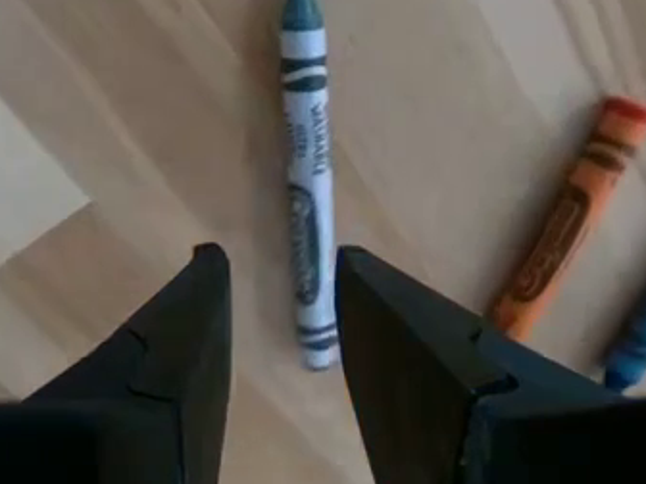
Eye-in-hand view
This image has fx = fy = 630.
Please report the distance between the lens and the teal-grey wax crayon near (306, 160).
About 128 millimetres
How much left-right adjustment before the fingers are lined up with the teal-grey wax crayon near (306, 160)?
Right 4 millimetres
